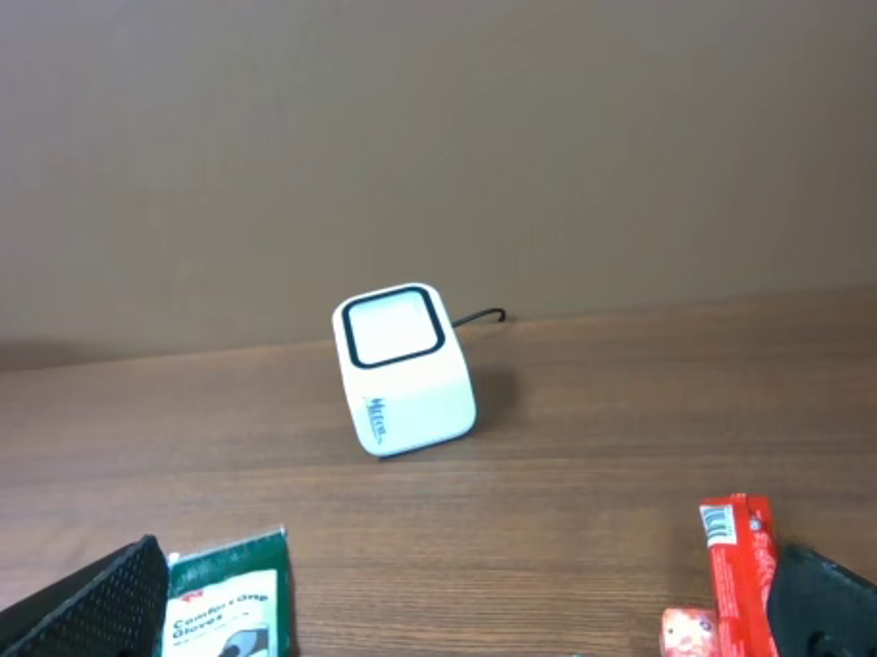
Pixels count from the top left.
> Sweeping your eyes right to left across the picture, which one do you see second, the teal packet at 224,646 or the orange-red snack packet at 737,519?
The teal packet
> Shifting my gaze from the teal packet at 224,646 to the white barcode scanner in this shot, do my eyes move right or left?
Right
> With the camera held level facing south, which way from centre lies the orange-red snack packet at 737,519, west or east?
West
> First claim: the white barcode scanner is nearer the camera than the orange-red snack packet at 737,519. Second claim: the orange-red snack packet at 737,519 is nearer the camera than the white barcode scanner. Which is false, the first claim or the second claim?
The first claim
